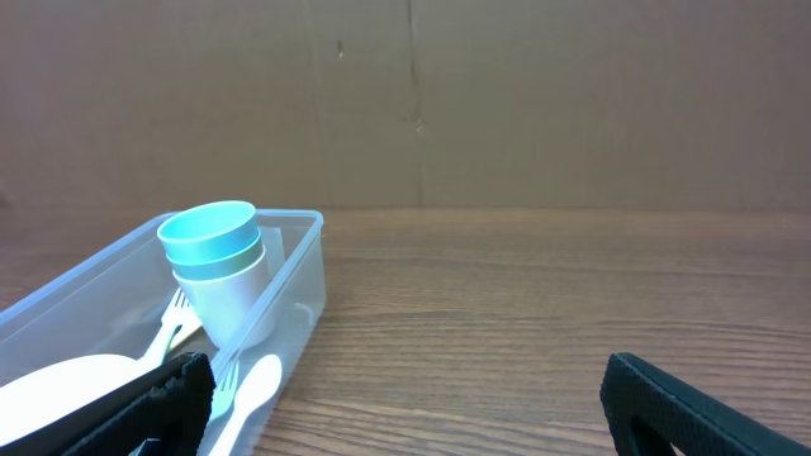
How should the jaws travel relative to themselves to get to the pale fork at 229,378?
Left 10.2 cm, then down 11.1 cm, then forward 11.0 cm.
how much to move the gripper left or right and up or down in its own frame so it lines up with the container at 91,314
Left 26.2 cm, then down 13.9 cm.
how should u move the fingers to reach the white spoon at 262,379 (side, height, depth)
Left 10.8 cm, then down 16.7 cm, then forward 16.5 cm.
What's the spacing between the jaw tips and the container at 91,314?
36.1 cm.
